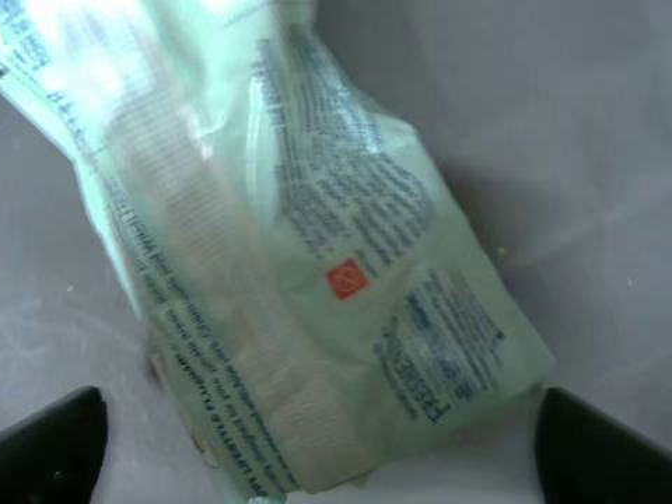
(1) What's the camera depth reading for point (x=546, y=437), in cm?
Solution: 8.8 centimeters
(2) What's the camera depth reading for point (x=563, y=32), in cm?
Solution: 10.2 centimeters
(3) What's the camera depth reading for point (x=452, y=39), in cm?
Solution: 10.1 centimeters
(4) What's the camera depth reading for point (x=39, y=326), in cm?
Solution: 10.8 centimeters
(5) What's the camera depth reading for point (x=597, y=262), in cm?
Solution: 11.2 centimeters
